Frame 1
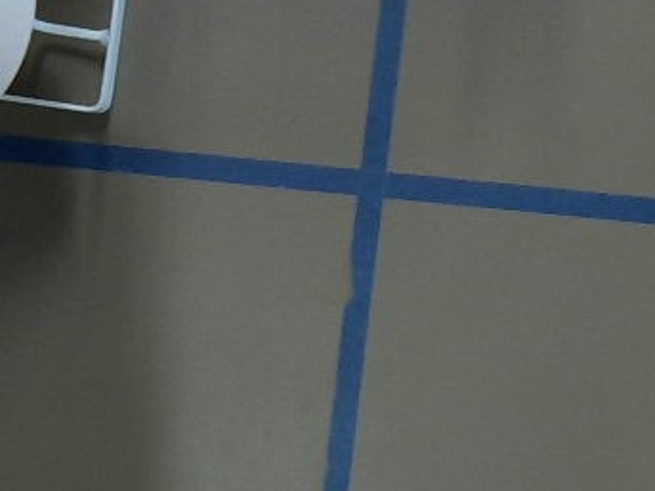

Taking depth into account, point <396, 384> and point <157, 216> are 11.1 centimetres apart.
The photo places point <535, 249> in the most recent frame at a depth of 33.8 centimetres.
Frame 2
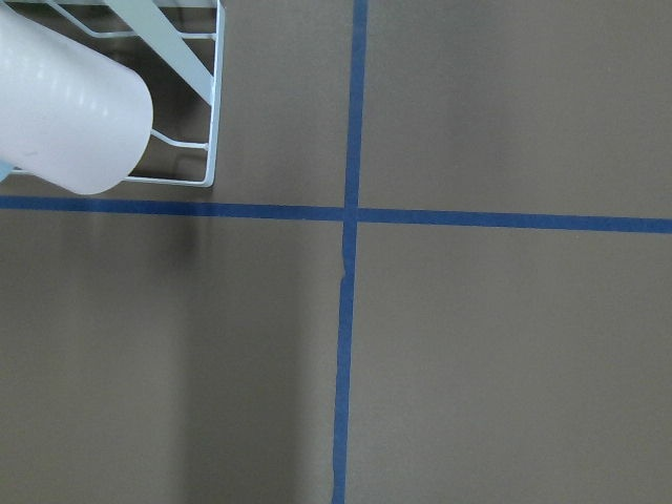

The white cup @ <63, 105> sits 21.7 centimetres from the camera.
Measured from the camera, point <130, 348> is 35.2 centimetres away.
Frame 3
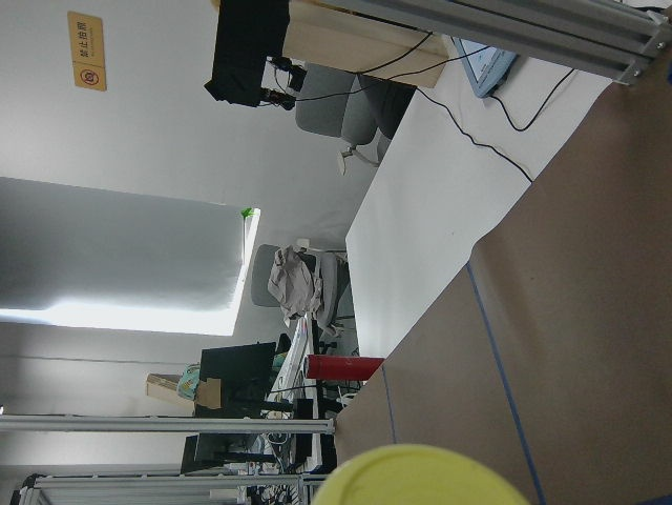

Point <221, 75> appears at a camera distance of 117.1 centimetres.
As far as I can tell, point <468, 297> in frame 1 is 33.8 centimetres from the camera.
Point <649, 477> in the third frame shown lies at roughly 46.5 centimetres from the camera.
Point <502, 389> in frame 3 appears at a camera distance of 69.4 centimetres.
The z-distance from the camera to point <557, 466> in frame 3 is 58.0 centimetres.
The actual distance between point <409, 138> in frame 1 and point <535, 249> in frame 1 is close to 6.3 centimetres.
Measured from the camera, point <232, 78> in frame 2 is 34.8 centimetres away.
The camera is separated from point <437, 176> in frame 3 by 117.8 centimetres.
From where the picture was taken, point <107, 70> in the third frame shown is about 250.3 centimetres away.
